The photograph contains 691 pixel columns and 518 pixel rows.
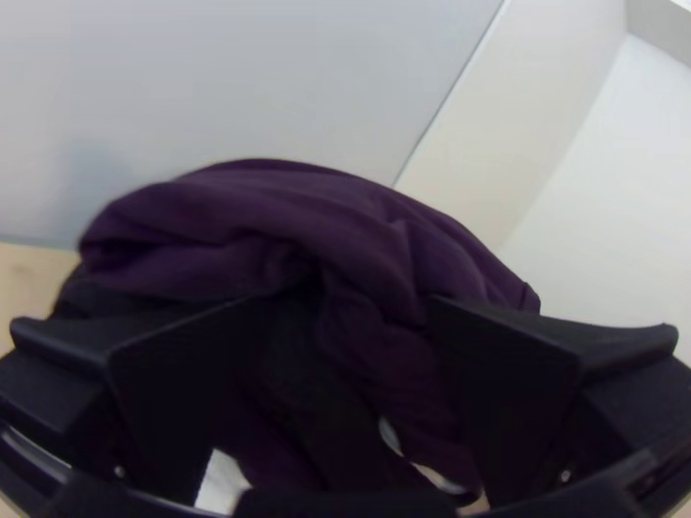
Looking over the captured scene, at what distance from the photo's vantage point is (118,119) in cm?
27.5

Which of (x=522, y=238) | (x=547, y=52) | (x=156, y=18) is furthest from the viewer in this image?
(x=522, y=238)

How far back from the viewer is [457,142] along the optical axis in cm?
65.7

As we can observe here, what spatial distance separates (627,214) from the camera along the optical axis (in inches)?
38.25

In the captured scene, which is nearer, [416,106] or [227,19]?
[227,19]

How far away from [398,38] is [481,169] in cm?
49.1

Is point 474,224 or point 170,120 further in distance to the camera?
point 474,224

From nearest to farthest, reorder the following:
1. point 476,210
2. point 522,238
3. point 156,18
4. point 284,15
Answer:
1. point 156,18
2. point 284,15
3. point 476,210
4. point 522,238

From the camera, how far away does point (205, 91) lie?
1.040 feet

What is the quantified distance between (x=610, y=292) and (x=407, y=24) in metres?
1.295

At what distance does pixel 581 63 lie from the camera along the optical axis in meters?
0.746

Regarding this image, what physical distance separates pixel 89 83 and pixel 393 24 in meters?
0.403

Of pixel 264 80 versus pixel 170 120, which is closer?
pixel 170 120

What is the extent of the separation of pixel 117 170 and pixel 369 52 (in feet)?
1.216

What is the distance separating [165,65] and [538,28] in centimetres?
78.1

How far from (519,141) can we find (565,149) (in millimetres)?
530

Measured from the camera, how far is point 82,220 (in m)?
0.316

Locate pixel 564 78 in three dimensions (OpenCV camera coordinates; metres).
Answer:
(0.693, -0.541, 0.744)

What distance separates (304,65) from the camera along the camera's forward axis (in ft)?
1.189

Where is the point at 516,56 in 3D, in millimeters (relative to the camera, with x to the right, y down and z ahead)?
(390, -444, 563)

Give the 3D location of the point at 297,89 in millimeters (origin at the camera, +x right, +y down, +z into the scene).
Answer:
(-64, -217, 382)

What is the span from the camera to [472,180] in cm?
81.1

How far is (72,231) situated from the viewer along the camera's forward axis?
31.4 cm
